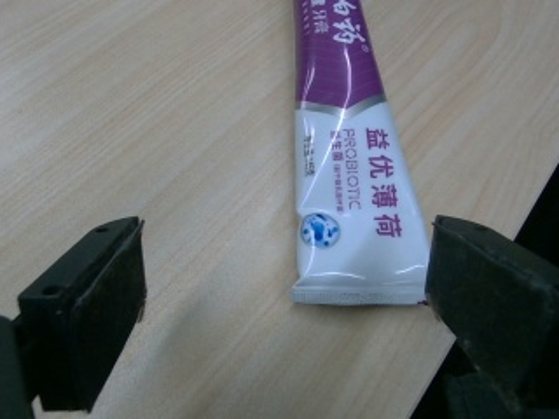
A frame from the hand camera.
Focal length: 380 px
Operator: Next, the distance between pixel (207, 269) and pixel (105, 178). (in centimetres) Round it.
Robot: roughly 5 cm
Operator: pixel (207, 269) further from lens than pixel (544, 27)
(Y/N)
Robot: N
Operator: Pixel (105, 178) — depth in centimetres? Round it.
Robot: roughly 14 cm
Operator: what's the real distance pixel (537, 18) to pixel (304, 255)
(in centimetres) Round it.
Robot: roughly 18 cm
Operator: In this image, is pixel (329, 294) over 7 cm away from the camera? (Y/N)
Robot: Y
Operator: Depth-wise, pixel (250, 187) or pixel (537, 18): which comes first?
Robot: pixel (250, 187)
Operator: Work out how far pixel (304, 255) is from the camera's viewpoint. (in centimetres) Round it.
Robot: roughly 13 cm
Operator: Q: distance between pixel (544, 27) and pixel (250, 187) in centimetres? Round it.
Robot: roughly 17 cm
